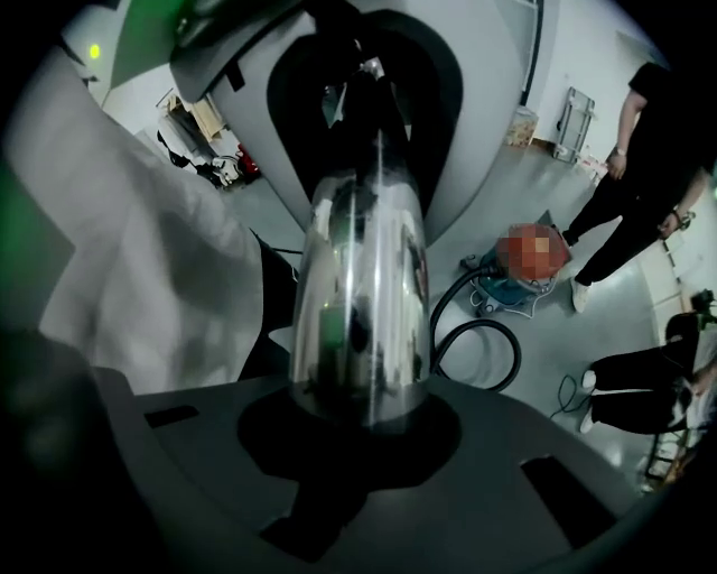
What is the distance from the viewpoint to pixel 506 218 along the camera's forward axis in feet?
3.37

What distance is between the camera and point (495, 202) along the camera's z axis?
1093 millimetres

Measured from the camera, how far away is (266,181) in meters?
1.77

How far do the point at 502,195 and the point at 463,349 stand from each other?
1.36 metres

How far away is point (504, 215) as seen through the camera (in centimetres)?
103.6

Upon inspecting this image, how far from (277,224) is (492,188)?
76.95 inches

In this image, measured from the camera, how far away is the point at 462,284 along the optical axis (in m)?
0.67

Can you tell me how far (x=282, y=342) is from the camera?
98.3 cm

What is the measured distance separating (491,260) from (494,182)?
1194 mm

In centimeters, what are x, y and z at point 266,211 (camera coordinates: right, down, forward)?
(-87.3, -70.2, 151.5)

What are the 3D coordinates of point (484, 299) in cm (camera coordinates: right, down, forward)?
(69.2, 9.6, 76.8)

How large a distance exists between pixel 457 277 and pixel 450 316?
0.25 meters

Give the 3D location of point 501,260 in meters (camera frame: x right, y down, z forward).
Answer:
(0.629, -0.090, 0.588)

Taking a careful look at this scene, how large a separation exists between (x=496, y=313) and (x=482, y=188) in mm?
1107

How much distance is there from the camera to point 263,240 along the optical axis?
4.450 feet

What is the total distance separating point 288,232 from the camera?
132.9 centimetres

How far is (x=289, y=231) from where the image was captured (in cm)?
133.2
